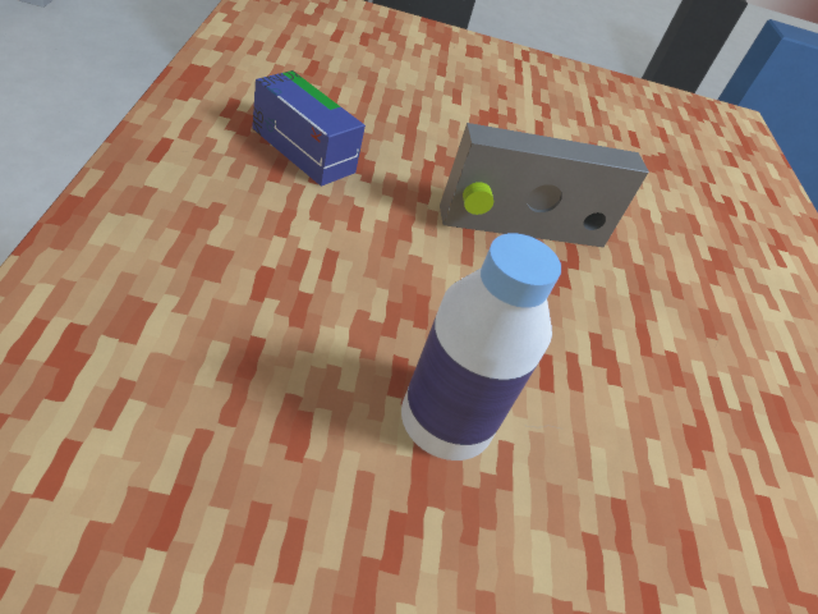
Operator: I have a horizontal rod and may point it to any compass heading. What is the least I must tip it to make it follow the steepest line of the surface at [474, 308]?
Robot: 62°
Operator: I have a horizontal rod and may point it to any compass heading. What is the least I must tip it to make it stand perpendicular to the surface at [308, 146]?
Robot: 0°
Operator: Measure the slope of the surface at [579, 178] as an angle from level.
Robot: 90°
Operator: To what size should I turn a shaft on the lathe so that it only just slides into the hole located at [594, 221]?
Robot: 1.6 cm
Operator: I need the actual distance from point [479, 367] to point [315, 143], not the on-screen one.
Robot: 23.1 cm
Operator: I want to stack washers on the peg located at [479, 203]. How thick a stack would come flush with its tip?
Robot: 1.0 cm
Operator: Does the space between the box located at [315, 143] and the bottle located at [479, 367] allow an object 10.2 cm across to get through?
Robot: Yep
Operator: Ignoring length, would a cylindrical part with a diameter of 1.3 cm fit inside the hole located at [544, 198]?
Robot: Yep
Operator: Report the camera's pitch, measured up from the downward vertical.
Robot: 45°
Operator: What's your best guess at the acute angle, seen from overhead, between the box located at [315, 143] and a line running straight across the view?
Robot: 44°
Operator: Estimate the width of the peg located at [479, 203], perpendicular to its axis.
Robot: 2.0 cm
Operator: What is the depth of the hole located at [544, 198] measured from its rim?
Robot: 0.3 cm
